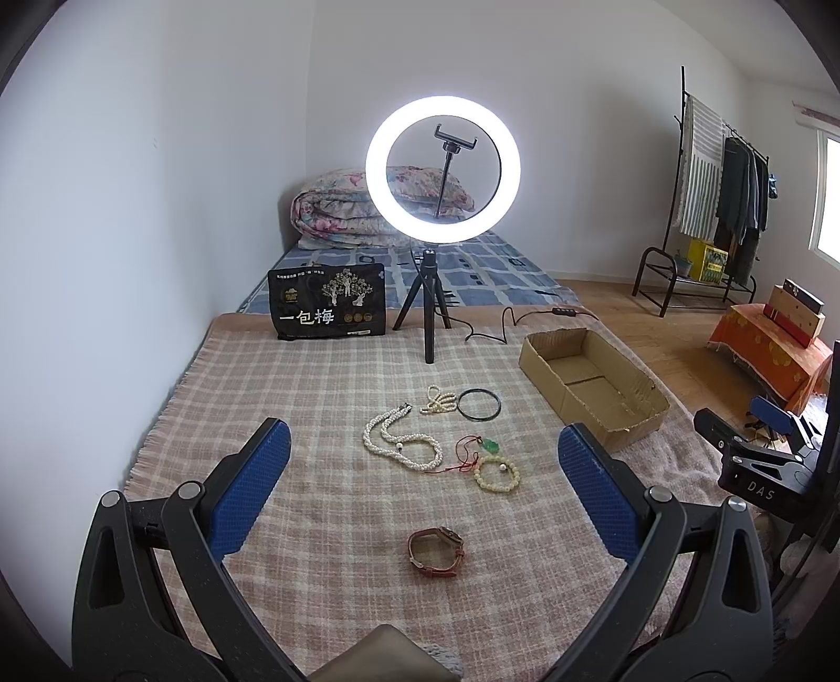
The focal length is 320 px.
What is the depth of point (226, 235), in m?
0.691
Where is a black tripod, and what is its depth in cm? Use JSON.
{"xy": [427, 278], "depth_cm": 59.7}
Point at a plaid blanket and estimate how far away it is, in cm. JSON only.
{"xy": [322, 569], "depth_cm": 26.0}
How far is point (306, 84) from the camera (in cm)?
123.6
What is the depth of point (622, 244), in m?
1.943
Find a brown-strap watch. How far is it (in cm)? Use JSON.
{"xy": [441, 531], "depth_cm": 29.8}
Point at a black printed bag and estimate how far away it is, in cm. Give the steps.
Location: (313, 301)
Opposite edges: (325, 266), (328, 337)
Span in the image = √((328 - 325)² + (337 - 266)²) = 71 px
Actual span ≈ 14.4 cm
Depth = focal length · actual span / span in the image = 320 · 14.4 / 71 = 64.9 cm
